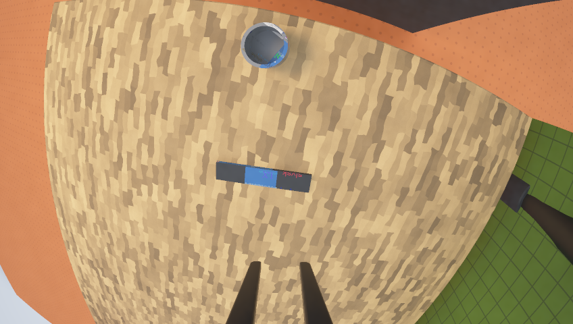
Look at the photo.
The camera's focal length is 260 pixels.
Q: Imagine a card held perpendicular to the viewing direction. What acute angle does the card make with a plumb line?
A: Around 70°.
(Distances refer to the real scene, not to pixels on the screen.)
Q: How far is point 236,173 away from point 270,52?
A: Around 19 centimetres.
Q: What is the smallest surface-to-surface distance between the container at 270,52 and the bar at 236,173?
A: Around 15 centimetres.
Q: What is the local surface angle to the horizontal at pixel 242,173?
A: Around 0°.
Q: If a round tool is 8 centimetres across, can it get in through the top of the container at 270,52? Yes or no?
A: No.
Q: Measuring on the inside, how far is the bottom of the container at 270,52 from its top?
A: Around 4 centimetres.
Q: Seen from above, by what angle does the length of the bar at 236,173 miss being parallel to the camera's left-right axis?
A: Around 7°.
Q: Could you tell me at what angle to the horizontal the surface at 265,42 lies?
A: Around 0°.
